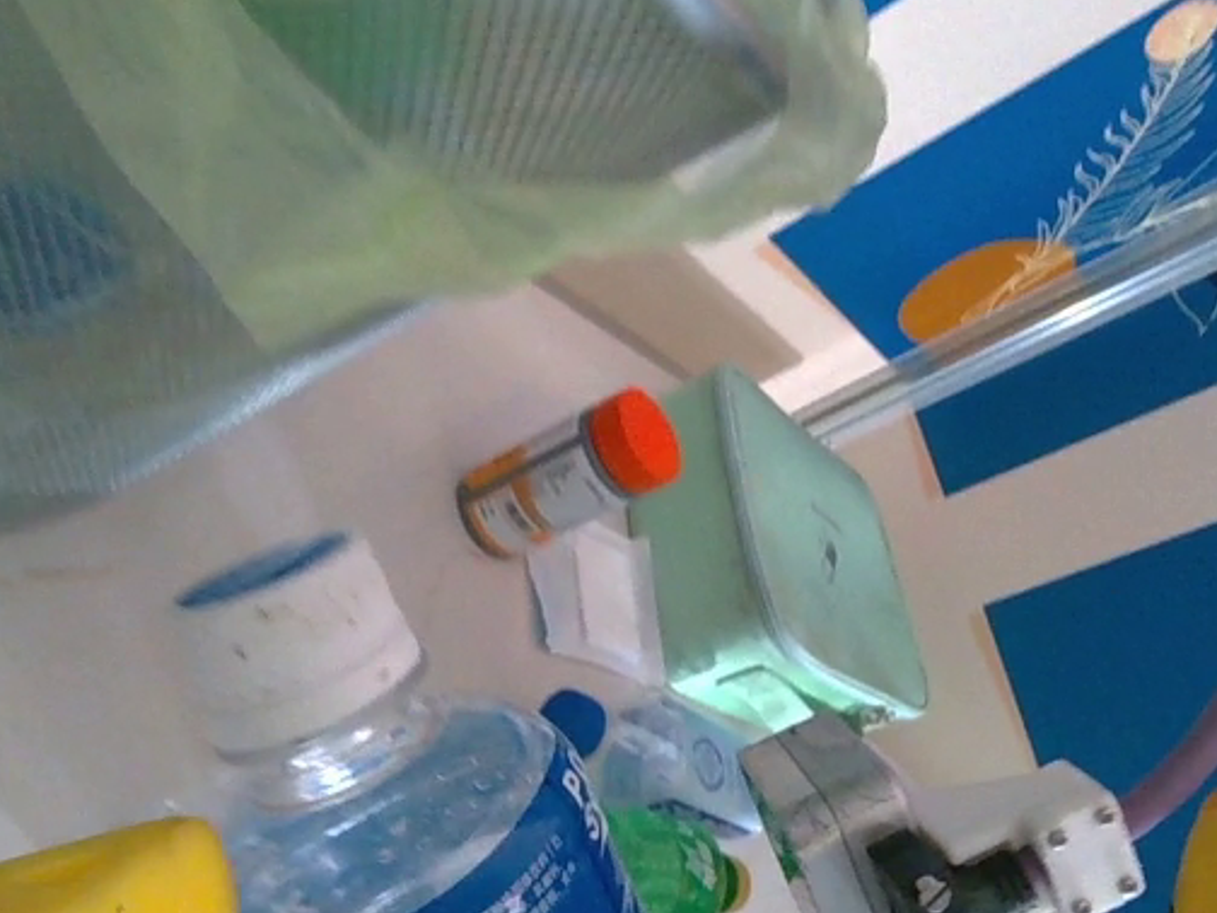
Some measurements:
Input: To reach where the pale-green bin at (397, 153) sits, must the orange-capped jar move closer to the camera or farther from the camera?
Output: closer
Input: Which way, closer to the camera or farther from it, must the green bottle be carried to arrive at the pale-green bin at (397, 153)?
Output: closer
Input: If the gripper picked up the mint-green case at (795, 549), would it bring it closer to the camera or farther from the camera to place it at the green bottle?
Output: closer
